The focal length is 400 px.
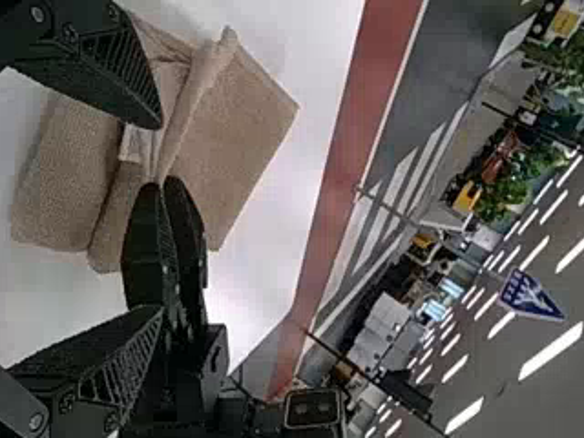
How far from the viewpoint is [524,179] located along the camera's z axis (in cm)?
990.5

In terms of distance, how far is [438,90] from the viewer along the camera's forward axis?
167.97 inches

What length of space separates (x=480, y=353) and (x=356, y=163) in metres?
5.619

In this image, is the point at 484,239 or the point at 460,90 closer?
the point at 460,90

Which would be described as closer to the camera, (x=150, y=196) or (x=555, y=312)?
(x=150, y=196)

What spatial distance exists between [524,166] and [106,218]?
1154.5 cm

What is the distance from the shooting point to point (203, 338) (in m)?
0.323

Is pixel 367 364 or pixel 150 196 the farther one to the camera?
pixel 367 364

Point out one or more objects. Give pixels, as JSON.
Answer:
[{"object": "towel", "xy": [229, 137]}]

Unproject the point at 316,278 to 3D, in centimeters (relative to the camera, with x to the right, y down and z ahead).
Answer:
(28.6, 67.3, 448.6)

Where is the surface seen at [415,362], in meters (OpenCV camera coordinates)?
(3.198, 3.713, 10.053)

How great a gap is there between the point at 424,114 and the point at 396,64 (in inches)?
63.58

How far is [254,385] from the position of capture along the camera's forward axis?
5.013m

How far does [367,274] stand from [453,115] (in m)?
3.089

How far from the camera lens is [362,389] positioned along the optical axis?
29.788ft

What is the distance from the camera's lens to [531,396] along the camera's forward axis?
4459mm

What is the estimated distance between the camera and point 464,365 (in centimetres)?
757.6

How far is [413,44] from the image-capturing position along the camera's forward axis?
9.666ft
